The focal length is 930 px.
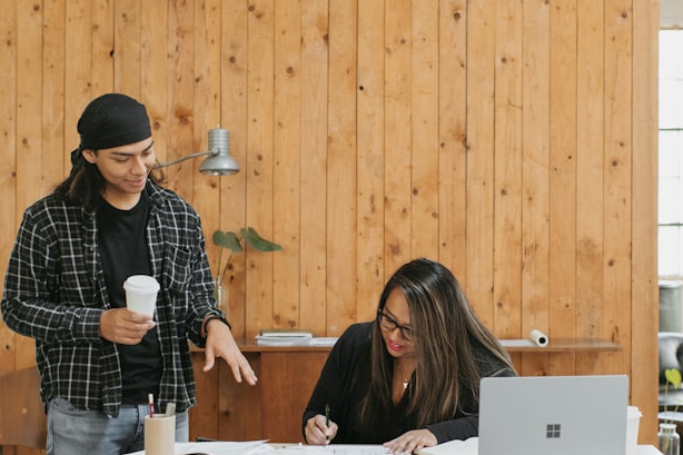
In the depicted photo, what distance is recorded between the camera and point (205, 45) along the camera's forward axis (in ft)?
13.7

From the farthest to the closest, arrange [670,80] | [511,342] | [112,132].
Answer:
1. [670,80]
2. [511,342]
3. [112,132]

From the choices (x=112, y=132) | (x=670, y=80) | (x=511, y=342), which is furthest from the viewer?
(x=670, y=80)

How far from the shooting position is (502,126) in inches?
161

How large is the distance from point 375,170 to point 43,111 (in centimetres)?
147

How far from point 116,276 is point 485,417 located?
122cm

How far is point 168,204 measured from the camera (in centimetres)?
270

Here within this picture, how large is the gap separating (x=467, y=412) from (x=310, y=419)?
0.43m

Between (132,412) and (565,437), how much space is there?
124 cm

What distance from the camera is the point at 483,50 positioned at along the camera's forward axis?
4.10m

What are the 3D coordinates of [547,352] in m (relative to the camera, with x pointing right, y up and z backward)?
(0.87, -0.53, -3.91)

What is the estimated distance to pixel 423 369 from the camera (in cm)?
249

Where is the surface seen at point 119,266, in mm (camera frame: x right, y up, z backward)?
(-615, -109, -2623)

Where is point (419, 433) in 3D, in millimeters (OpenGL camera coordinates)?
(196, -515, -2318)

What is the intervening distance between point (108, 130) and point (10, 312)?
0.58 metres

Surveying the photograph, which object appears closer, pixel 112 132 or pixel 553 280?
pixel 112 132

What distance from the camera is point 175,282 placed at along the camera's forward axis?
2650 mm

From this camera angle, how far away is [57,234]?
2557 millimetres

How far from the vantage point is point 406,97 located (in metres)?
4.12

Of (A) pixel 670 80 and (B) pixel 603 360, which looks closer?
(B) pixel 603 360

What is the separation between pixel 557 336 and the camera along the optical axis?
4033 millimetres

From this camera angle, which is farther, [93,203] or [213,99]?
[213,99]

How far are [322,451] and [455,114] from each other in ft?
7.30
